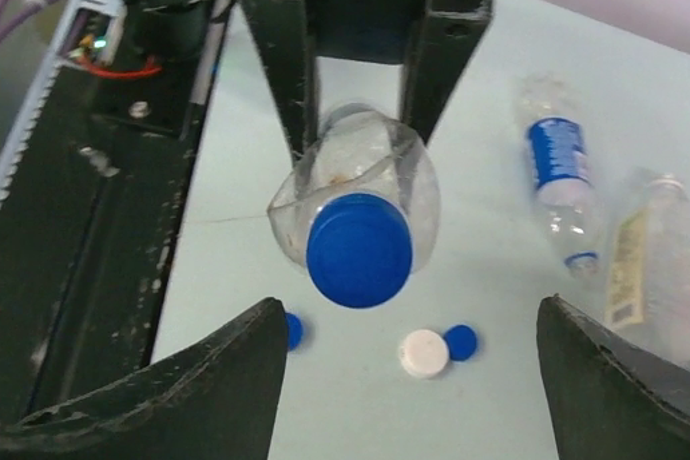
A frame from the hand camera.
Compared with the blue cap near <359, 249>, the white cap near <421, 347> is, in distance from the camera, farther.
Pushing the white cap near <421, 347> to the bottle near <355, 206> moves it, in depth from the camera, closer
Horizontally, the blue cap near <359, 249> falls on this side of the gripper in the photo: left
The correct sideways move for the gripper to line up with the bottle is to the left.
